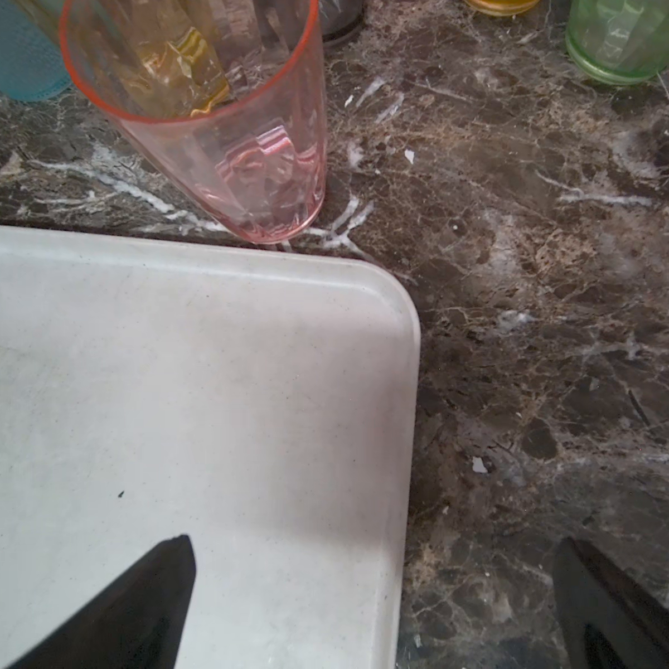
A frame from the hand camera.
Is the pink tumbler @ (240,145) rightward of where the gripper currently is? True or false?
false
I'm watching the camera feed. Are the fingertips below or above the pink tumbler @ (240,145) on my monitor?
below
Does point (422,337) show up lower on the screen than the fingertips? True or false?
false
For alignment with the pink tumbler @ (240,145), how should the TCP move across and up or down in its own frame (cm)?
4.4 cm left and 8.7 cm up
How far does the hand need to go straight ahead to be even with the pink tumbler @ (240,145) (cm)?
7.6 cm
